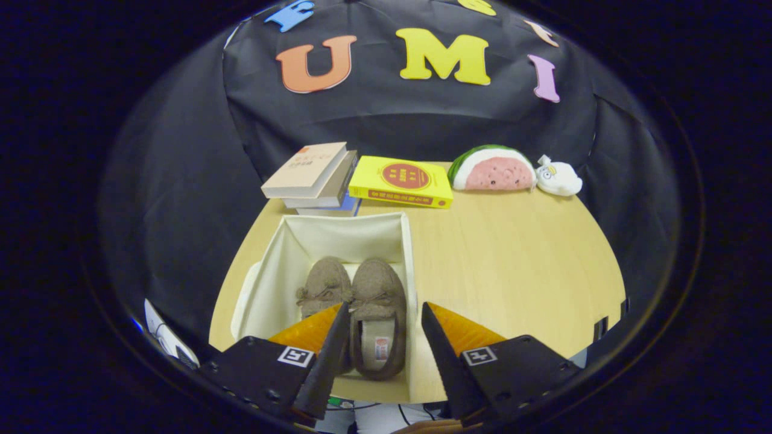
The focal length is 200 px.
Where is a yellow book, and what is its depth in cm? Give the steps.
Pixel: (389, 179)
Edges: (353, 175), (450, 187)
Size in pixels = sqrt((450 - 353)^2 + (187 - 175)^2) = 98 px
Physical size: about 26.5 cm
Depth = focal length * physical size / size in pixels = 200 * 26.5 / 98 = 54.1 cm
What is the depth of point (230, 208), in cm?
67.5
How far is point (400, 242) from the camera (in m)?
0.286
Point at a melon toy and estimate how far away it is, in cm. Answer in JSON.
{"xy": [491, 167], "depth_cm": 48.5}
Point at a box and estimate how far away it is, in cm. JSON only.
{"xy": [352, 239], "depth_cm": 28.5}
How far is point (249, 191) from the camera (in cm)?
76.1
